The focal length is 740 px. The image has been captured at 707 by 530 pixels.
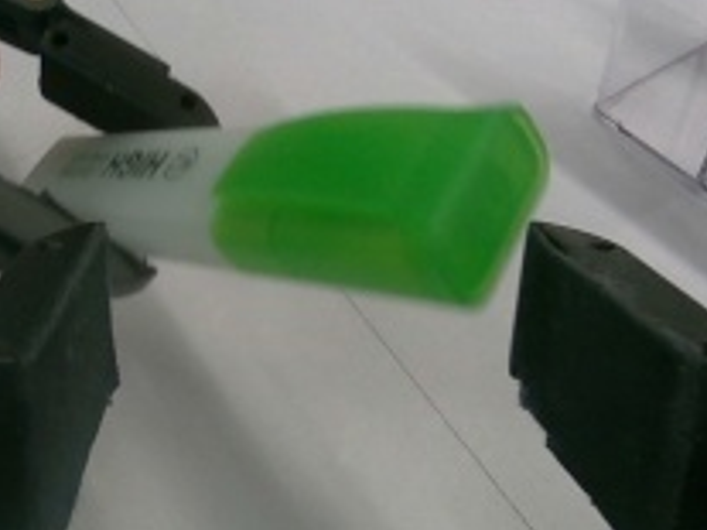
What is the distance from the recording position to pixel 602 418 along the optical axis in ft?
0.291

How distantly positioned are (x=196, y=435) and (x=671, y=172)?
158 mm

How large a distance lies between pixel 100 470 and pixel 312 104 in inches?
5.84

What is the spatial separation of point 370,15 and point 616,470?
245 millimetres

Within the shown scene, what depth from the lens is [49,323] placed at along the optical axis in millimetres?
71

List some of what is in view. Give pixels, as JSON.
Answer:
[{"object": "green cap", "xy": [373, 200]}]

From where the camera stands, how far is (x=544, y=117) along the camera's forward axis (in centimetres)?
25.3

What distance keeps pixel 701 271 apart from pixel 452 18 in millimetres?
136

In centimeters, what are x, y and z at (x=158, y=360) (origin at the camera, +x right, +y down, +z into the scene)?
(-5.5, 2.7, 20.5)

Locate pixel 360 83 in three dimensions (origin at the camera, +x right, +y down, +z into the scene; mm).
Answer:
(2, -67, 274)

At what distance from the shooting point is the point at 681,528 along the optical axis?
0.079 meters

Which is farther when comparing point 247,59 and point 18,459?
point 247,59

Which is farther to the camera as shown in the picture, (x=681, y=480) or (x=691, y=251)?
(x=691, y=251)

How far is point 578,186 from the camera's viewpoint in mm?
233

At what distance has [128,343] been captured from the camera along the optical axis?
20.9cm

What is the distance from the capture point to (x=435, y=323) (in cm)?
20.7

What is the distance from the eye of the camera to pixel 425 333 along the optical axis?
0.206 meters
